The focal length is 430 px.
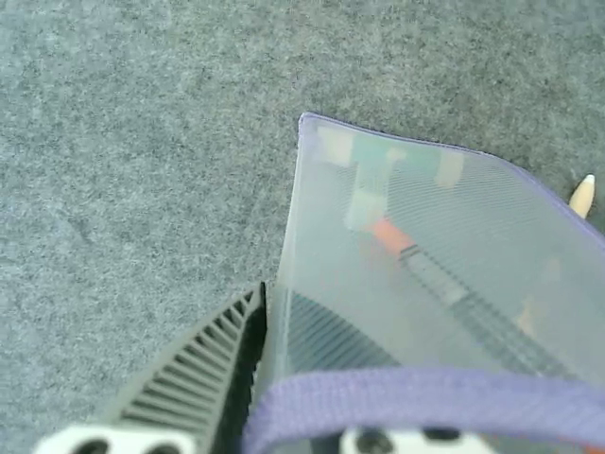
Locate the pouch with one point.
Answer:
(425, 246)

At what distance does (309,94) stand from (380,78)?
0.044 metres

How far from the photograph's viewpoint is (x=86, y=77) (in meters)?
0.250

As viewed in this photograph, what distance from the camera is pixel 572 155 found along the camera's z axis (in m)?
0.265

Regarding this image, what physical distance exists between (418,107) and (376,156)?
45mm

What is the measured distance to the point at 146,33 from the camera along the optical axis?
25.3 cm

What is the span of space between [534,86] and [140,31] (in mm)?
241

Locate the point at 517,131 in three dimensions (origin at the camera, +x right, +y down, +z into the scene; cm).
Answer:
(13.3, -5.8, 26.4)

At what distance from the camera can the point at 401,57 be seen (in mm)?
261

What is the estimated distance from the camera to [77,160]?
0.248 meters

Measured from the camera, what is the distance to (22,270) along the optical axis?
0.801 ft

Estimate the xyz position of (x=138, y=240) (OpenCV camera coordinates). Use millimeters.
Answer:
(-94, 8, 249)

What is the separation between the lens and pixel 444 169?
0.248 metres

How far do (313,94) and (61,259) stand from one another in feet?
0.575

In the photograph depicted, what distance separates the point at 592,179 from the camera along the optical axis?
0.260 meters
